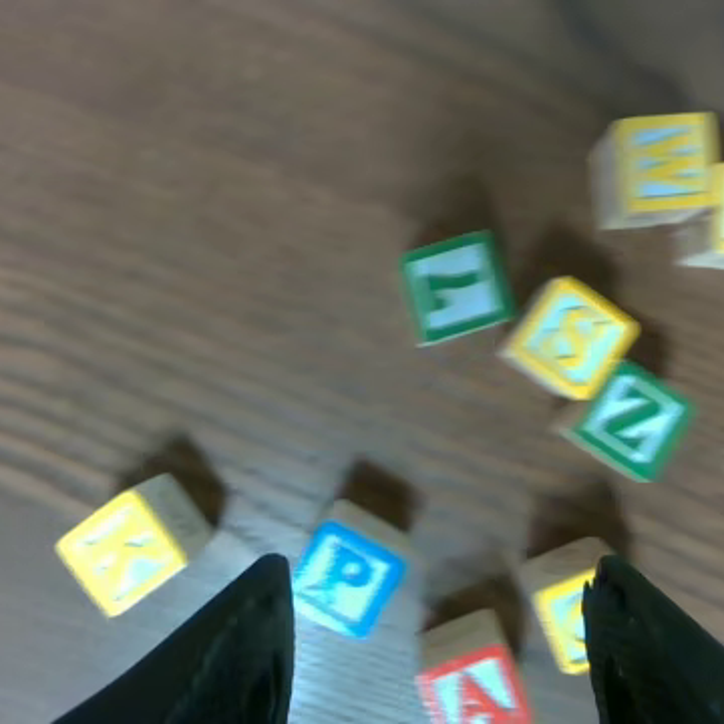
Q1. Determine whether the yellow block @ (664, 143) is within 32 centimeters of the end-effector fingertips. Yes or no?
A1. Yes.

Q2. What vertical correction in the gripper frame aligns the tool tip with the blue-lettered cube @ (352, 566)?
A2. 7.7 centimeters down.

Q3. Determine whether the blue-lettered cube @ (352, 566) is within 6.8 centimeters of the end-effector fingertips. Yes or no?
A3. No.

